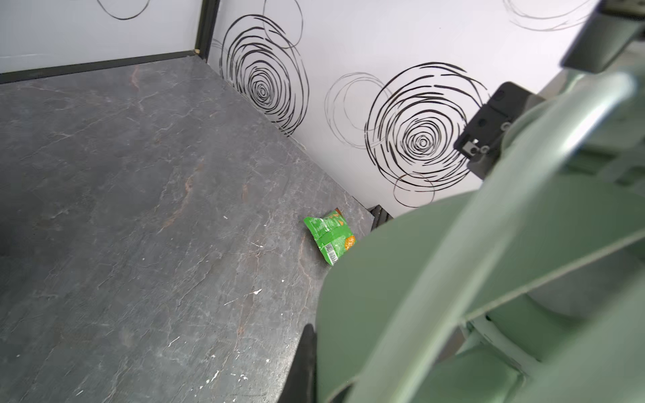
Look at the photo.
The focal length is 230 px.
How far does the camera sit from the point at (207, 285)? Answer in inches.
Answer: 14.6
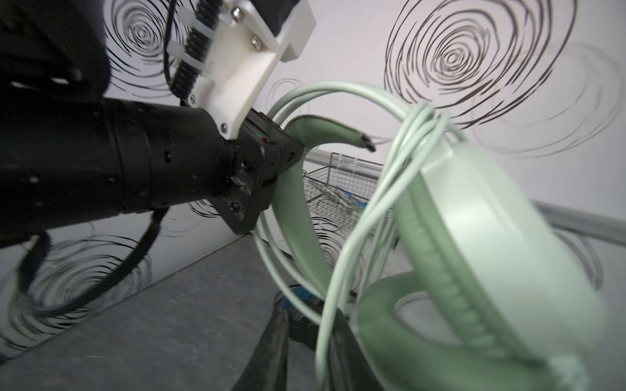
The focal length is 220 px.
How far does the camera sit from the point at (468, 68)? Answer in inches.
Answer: 18.4
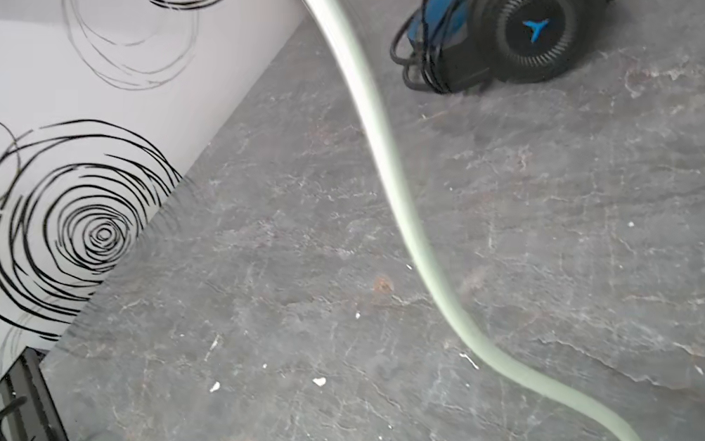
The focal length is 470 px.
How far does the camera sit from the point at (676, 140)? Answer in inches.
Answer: 11.6
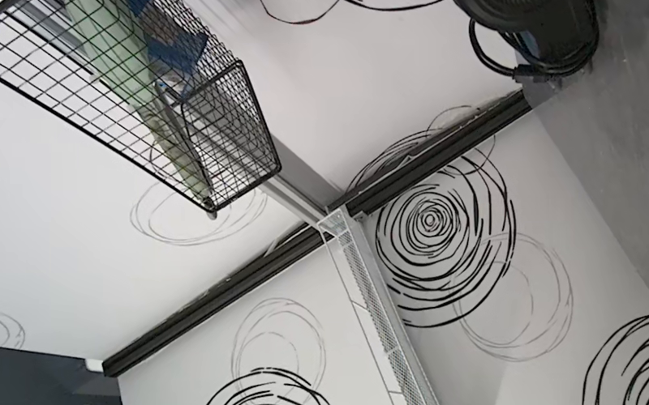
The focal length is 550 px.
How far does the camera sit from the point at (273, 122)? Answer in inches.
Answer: 32.7
